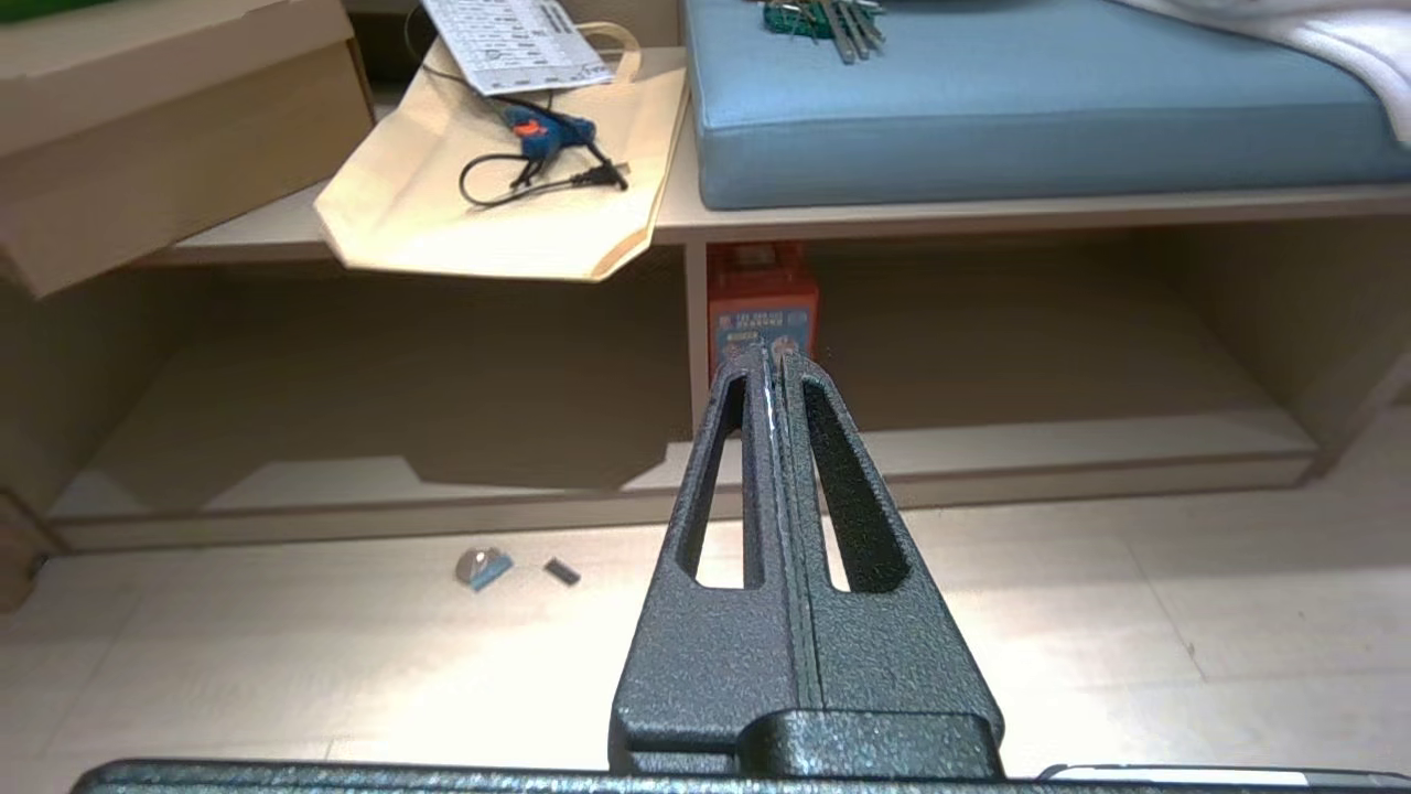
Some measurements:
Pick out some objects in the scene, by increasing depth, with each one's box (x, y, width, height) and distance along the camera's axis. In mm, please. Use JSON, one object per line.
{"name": "cardboard box", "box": [0, 0, 373, 294], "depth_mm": 568}
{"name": "blue cushion", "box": [685, 0, 726, 210], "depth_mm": 620}
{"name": "beige tote bag", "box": [314, 23, 372, 258], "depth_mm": 655}
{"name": "black cable", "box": [402, 3, 226, 205], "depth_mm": 684}
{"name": "blue plastic tool", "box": [502, 106, 93, 55], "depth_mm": 701}
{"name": "white printed paper", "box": [423, 0, 190, 96], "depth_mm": 815}
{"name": "red box", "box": [707, 242, 112, 131], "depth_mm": 845}

